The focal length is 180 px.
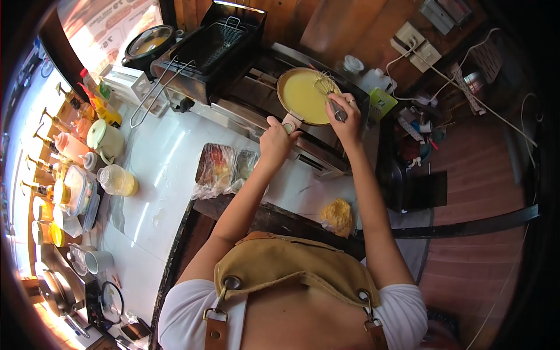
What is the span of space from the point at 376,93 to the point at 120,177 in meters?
0.885

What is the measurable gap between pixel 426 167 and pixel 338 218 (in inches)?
43.04

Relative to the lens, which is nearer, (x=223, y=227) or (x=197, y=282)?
(x=197, y=282)

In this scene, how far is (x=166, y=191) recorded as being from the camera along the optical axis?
0.505 m

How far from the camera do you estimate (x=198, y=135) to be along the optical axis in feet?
1.858

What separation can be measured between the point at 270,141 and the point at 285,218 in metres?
0.279

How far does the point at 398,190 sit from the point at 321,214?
42.63 inches

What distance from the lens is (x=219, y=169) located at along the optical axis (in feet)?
1.714

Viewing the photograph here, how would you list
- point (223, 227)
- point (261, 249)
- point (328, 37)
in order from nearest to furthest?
point (261, 249), point (223, 227), point (328, 37)

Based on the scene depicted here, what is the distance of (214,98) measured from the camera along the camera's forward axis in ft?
1.393

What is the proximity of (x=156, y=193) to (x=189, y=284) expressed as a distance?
17.11 inches

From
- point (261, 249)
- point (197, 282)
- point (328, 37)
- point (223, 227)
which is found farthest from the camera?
point (328, 37)

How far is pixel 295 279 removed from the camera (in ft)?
0.708

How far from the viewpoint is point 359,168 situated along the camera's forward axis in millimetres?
360

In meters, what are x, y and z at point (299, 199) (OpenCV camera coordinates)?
(0.078, 0.085, 0.578)

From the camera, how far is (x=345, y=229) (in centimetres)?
54.9

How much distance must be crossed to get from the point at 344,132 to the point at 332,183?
0.921 ft

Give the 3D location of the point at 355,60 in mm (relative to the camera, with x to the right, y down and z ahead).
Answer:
(292, -410, 516)

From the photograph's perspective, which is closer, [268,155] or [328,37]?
[268,155]

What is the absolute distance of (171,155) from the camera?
1.778 feet

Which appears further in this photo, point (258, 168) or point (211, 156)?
point (211, 156)

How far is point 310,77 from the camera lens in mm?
507

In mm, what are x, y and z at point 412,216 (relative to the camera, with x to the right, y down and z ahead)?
(1012, 317, 1015)
